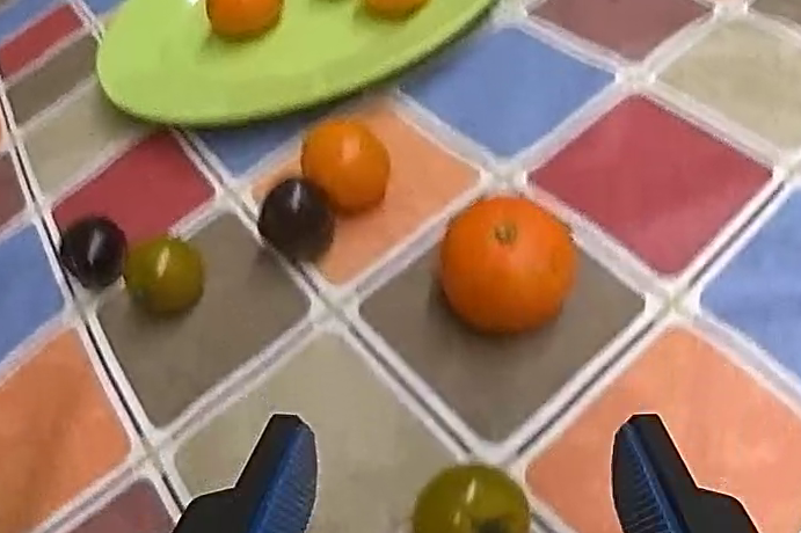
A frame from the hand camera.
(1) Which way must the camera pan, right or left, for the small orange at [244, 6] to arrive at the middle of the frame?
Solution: left
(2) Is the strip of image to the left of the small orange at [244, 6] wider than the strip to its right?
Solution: no
